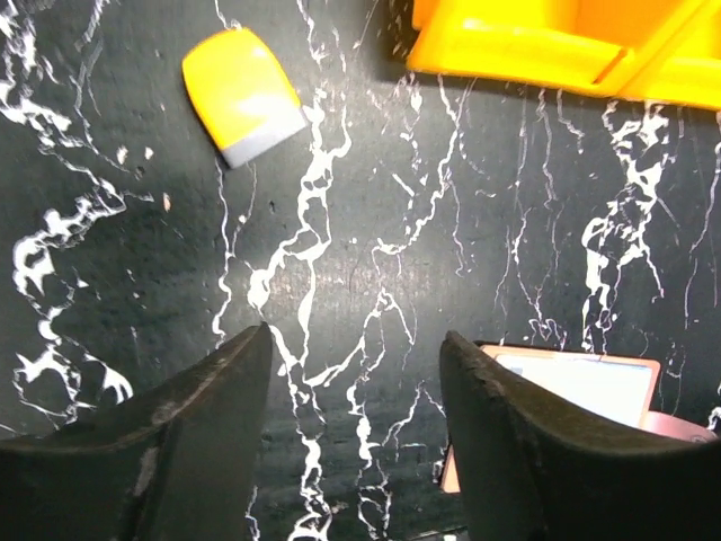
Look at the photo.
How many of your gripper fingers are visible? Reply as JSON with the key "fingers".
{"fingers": 2}
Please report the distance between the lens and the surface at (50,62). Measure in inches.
8 inches
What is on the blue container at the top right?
The container there is yellow, not blue.
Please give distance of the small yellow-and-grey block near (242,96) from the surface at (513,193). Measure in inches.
7 inches
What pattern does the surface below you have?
White marble-like veins on black
